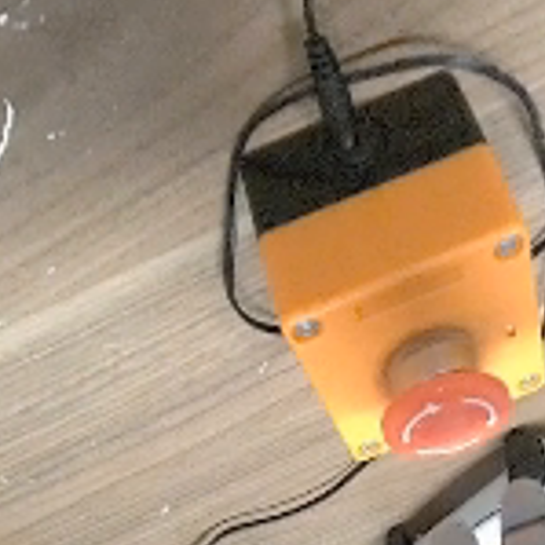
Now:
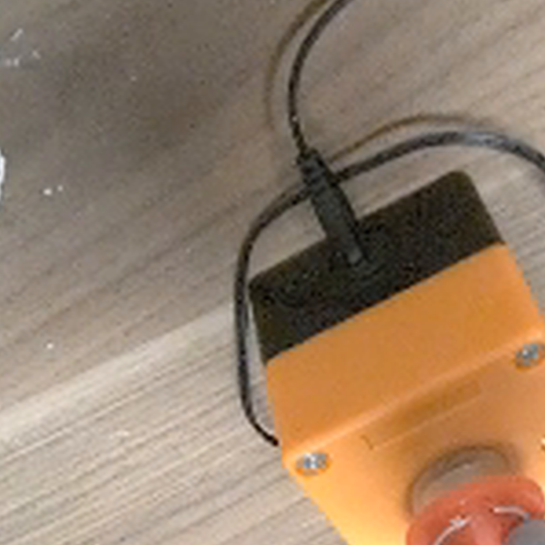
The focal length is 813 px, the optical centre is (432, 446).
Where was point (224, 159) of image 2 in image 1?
[209, 107]
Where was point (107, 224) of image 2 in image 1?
[104, 164]
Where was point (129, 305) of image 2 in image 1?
[123, 234]
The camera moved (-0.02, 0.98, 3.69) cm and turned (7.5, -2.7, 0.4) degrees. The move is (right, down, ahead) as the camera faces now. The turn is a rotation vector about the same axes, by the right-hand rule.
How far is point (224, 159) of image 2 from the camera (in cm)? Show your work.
Match in image 1: (209, 107)
Lens distortion: small, but non-square pixels can throw off triangulation
Depth by eye ≈ 20.5 cm
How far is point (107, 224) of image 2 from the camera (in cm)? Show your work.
Match in image 1: (104, 164)
Lens distortion: small, but non-square pixels can throw off triangulation
Depth by eye ≈ 20.8 cm
